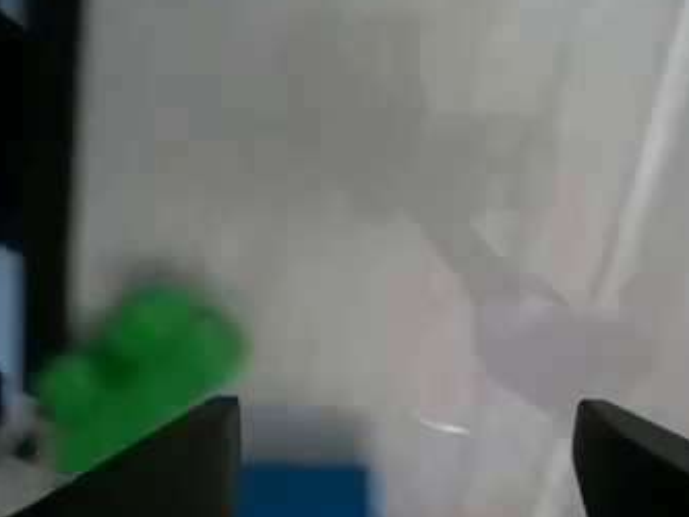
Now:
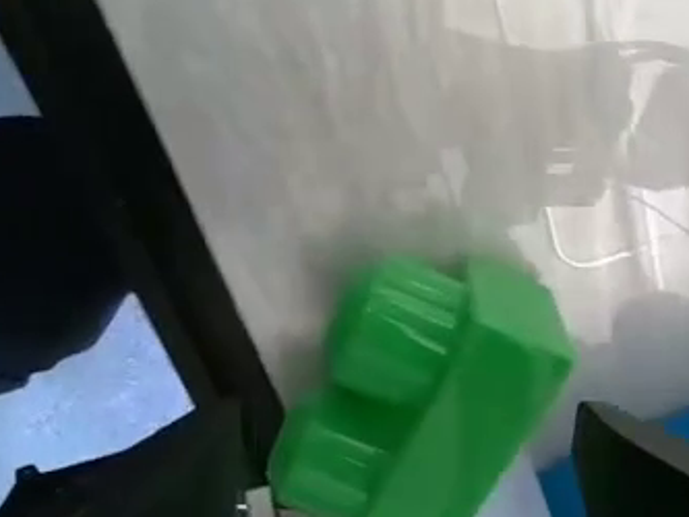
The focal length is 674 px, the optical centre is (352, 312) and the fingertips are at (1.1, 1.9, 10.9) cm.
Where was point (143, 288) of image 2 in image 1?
[27, 234]
